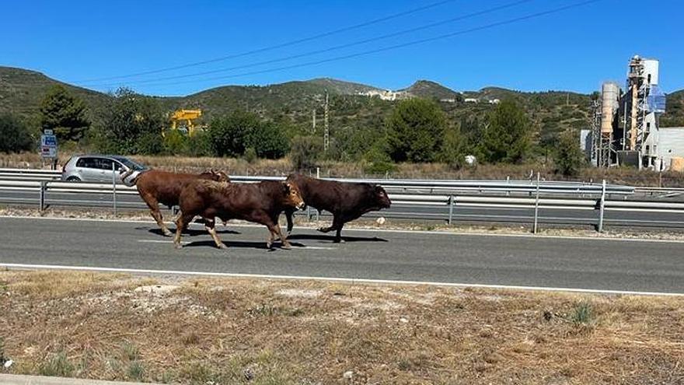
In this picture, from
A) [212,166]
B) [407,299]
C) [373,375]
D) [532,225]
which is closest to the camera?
[373,375]

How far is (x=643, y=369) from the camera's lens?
18.6 ft

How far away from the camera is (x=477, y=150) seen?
219 feet

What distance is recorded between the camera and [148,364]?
5684mm

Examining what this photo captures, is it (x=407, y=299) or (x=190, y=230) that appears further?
(x=190, y=230)

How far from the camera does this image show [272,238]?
1248cm

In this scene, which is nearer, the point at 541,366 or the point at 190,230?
the point at 541,366

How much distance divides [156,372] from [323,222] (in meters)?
12.5

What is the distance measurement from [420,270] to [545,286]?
2033 millimetres

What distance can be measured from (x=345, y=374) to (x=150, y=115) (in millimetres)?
66554

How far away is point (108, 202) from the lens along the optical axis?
2009 centimetres

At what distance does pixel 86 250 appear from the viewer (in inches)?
490

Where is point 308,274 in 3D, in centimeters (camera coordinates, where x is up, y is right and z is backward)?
(-122, -49, -1028)

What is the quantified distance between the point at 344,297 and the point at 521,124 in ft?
191

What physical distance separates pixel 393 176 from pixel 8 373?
122ft

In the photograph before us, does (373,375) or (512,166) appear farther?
(512,166)

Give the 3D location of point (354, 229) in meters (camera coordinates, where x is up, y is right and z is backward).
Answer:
(-0.93, 0.33, -17.41)

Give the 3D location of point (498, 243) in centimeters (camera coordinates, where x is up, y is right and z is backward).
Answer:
(-111, 344, -1507)

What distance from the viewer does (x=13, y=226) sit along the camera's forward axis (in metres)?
16.2

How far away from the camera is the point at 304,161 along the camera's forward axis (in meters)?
53.0

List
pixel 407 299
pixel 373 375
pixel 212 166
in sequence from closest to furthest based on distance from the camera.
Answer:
1. pixel 373 375
2. pixel 407 299
3. pixel 212 166

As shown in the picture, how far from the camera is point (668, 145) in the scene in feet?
198

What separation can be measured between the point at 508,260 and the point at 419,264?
1.79 metres
